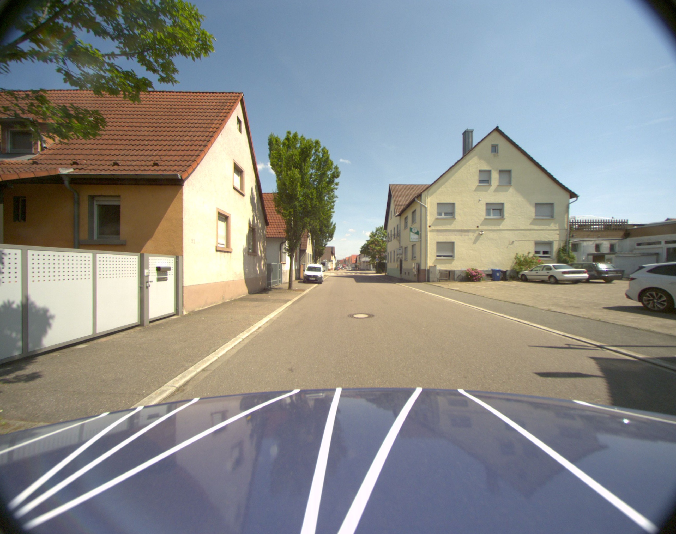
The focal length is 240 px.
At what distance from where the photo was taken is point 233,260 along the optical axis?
10383 mm

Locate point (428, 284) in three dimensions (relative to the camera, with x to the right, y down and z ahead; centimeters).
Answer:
(730, 125, 1948)

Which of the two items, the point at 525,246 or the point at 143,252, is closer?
the point at 143,252

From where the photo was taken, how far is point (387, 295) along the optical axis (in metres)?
13.0

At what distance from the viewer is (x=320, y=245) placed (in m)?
25.7

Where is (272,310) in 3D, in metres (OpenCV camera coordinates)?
(-2.44, 1.52, 8.73)

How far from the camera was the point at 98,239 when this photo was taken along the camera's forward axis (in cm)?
709

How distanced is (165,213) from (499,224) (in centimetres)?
2420

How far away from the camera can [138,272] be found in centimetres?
558

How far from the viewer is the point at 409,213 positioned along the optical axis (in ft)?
85.7

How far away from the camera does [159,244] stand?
22.9 feet

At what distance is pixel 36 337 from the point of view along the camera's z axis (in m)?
3.76

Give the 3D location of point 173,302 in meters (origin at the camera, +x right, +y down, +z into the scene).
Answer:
(-4.75, 0.95, 6.82)

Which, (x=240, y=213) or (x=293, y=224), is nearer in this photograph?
(x=240, y=213)

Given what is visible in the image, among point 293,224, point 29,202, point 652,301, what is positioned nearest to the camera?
point 29,202

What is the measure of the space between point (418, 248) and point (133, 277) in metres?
21.2

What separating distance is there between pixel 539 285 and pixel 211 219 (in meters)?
20.1

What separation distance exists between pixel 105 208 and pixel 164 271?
298 centimetres

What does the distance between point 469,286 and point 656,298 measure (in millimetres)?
9559

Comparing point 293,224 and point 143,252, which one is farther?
point 293,224

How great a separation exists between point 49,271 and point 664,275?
15085mm

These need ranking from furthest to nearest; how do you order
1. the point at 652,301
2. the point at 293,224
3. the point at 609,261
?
the point at 609,261
the point at 293,224
the point at 652,301

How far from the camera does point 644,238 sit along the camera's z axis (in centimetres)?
1969
